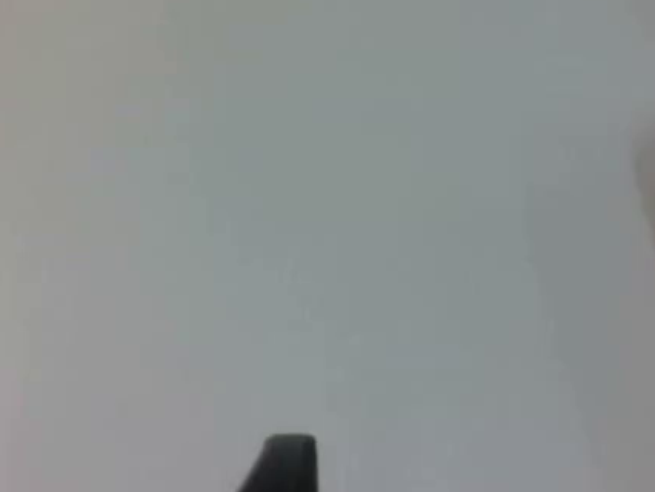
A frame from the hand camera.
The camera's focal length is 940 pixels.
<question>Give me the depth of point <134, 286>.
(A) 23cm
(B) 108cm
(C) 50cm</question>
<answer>C</answer>
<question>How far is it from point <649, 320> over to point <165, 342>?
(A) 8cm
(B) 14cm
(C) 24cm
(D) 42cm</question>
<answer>C</answer>
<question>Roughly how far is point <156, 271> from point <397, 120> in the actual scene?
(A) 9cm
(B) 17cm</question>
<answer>B</answer>
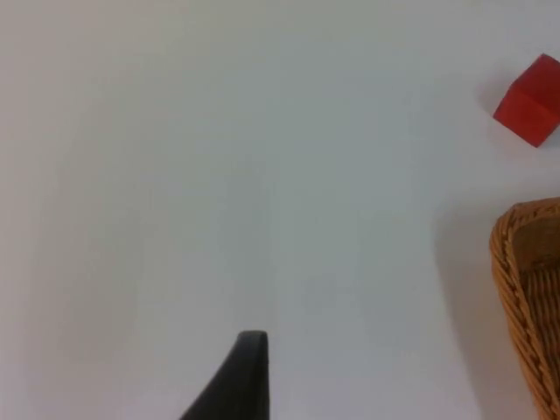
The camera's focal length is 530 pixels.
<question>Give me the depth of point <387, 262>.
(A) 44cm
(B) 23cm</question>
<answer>A</answer>
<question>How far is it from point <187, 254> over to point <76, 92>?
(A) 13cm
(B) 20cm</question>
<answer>B</answer>
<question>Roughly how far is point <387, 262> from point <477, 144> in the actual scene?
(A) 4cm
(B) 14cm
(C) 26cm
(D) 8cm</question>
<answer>B</answer>
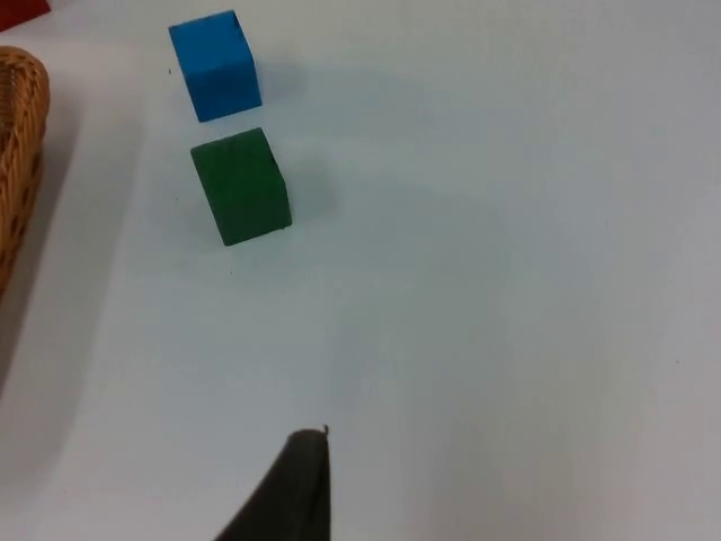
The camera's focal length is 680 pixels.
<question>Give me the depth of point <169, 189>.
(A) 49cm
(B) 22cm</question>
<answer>A</answer>
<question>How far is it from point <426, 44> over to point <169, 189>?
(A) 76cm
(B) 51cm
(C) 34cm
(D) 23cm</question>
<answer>D</answer>
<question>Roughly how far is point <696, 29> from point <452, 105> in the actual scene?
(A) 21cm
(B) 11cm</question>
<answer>A</answer>
